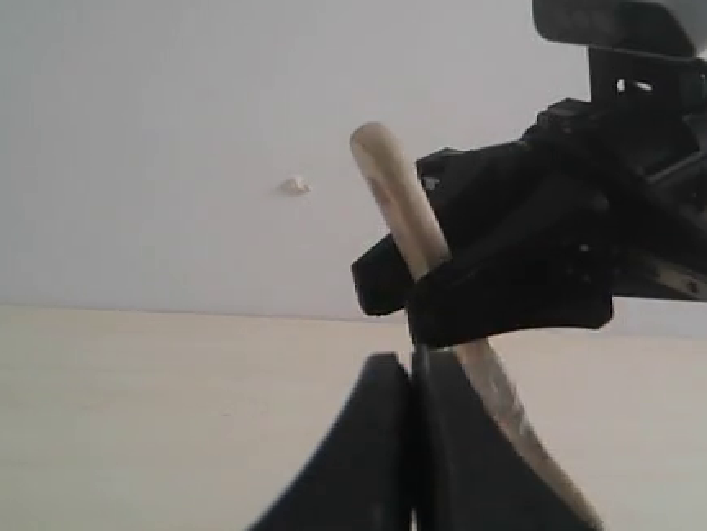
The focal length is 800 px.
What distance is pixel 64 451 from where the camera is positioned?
1.882ft

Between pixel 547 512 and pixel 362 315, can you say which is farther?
pixel 362 315

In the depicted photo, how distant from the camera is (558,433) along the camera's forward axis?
2.190ft

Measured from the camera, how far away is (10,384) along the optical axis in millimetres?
643

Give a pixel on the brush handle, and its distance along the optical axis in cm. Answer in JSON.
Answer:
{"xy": [396, 199], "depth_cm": 24.2}

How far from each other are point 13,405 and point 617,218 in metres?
0.505

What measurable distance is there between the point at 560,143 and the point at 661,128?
0.131 ft

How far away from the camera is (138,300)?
0.794 meters

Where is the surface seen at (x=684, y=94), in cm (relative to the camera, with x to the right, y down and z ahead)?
(11.8, -6.1, 27.9)

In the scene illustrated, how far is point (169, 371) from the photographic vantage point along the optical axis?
69.0 centimetres

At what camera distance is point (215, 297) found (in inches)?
31.68

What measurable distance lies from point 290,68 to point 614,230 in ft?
1.700

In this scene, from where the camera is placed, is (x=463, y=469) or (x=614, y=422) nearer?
(x=463, y=469)

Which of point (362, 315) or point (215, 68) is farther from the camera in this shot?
point (362, 315)

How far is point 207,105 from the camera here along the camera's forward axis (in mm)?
728

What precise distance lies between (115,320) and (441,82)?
37.3 centimetres

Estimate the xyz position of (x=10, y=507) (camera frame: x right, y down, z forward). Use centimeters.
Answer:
(-20.4, 14.3, 51.5)

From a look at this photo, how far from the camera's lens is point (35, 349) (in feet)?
2.294
